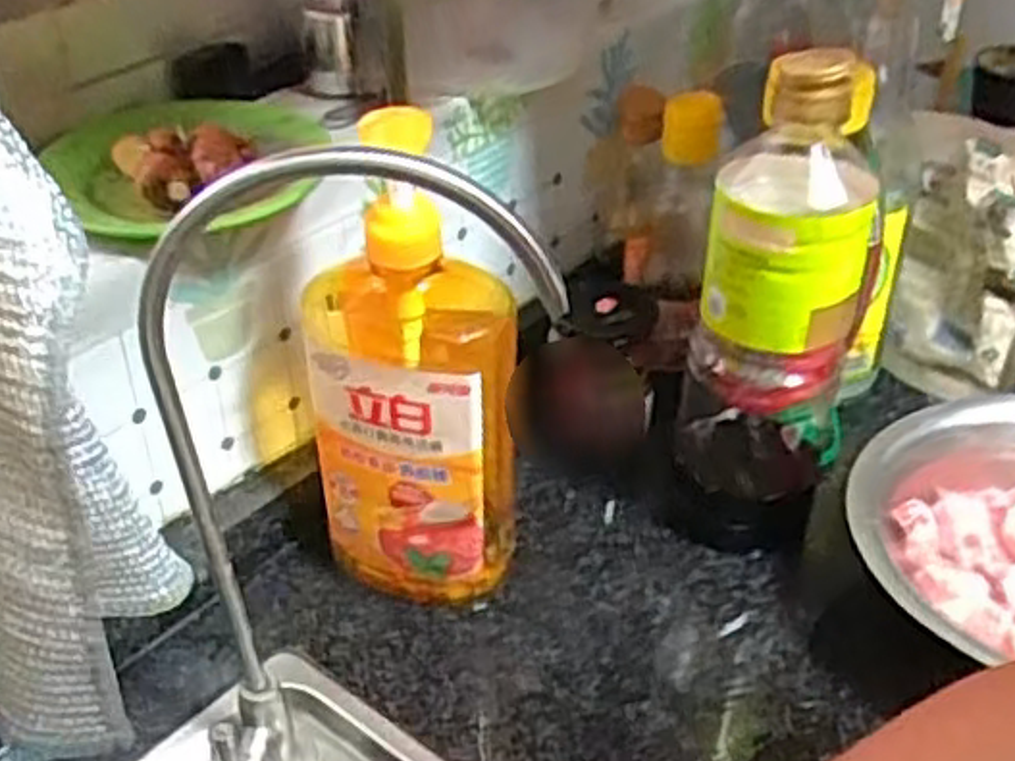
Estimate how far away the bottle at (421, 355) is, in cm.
58.0
